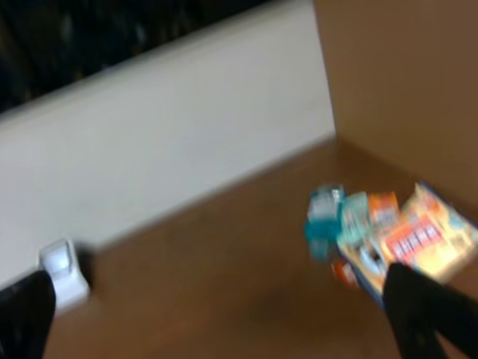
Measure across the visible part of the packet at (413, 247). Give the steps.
Real size ≈ 19.7 cm
Opposite edges: (363, 286), (458, 213)
Size in pixels = sqrt((458 - 363)^2 + (286 - 213)^2) = 120 px
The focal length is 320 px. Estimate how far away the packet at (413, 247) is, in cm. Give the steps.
Distance from the camera = focal length * real size / size in pixels = 320 * 19.7 / 120 = 52.5 cm
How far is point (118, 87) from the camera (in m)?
0.69
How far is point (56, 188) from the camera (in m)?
0.74
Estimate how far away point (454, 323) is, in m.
0.07
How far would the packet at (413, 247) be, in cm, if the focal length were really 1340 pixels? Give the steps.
Distance from the camera = focal length * real size / size in pixels = 1340 * 19.7 / 120 = 220.0 cm
